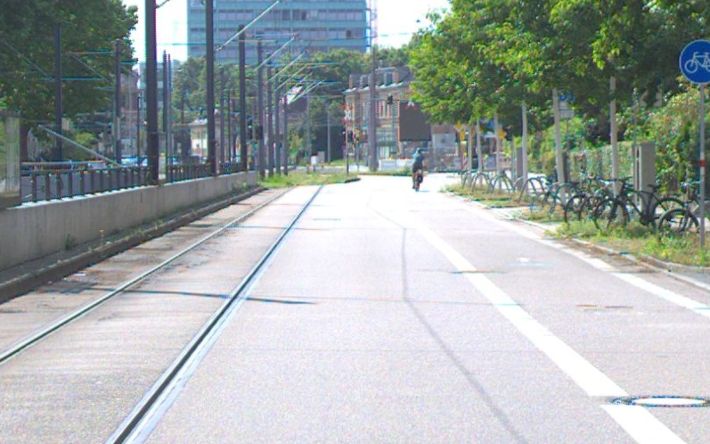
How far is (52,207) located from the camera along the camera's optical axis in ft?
131

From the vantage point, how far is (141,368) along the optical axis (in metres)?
21.6

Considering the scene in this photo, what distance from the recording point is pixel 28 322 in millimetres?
28198

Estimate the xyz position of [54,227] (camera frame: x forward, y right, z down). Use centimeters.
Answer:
(4011, -394, 8)

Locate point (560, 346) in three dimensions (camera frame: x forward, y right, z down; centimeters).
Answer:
(2476, 167, 100)

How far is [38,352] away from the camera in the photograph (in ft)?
78.5

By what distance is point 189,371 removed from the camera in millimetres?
21513

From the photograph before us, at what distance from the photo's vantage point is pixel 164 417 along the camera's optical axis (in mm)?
17902

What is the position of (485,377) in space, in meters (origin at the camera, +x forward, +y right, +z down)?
(21.04, 0.90, 1.06)

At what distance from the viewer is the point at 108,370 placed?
21646 mm

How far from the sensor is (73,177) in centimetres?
4475

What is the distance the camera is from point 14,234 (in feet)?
117
